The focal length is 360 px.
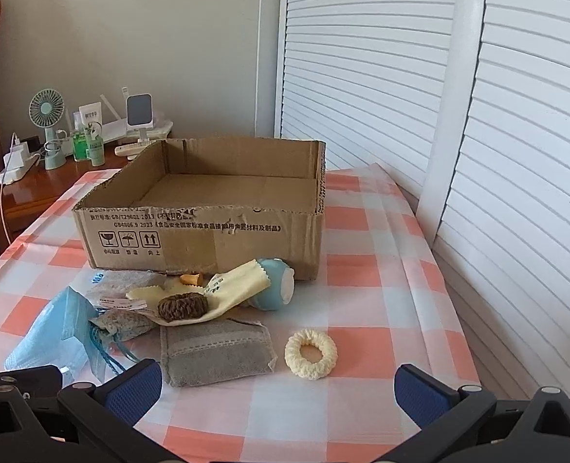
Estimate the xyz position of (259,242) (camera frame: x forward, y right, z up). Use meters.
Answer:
(0.332, -0.023, -0.010)

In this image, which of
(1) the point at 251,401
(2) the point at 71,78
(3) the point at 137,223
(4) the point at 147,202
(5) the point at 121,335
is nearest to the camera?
(1) the point at 251,401

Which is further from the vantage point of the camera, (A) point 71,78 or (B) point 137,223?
(A) point 71,78

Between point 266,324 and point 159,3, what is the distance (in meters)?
1.011

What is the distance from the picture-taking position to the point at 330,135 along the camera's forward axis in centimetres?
82.9

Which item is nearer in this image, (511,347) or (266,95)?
(511,347)

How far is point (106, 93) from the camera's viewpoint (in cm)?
95.1

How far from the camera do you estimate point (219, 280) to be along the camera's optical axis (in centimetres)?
32.4

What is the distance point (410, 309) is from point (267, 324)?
0.137m

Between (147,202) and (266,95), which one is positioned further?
(266,95)

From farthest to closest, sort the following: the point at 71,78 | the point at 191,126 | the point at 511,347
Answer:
the point at 191,126 > the point at 71,78 > the point at 511,347

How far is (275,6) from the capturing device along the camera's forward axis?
96.4 centimetres

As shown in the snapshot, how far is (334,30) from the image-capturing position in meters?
0.723

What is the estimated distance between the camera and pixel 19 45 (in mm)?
750

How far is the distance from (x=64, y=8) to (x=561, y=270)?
1.244 m

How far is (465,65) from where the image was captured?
1.224 feet

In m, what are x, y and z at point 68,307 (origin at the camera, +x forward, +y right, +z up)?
(0.242, -0.169, -0.054)

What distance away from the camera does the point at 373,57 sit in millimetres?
614

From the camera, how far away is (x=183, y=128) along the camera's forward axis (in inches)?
43.49

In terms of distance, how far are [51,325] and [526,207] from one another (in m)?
0.472

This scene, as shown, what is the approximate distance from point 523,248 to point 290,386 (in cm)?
29.2

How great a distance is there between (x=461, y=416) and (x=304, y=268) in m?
0.277

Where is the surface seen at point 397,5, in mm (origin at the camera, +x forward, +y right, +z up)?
(510, 189, 392)
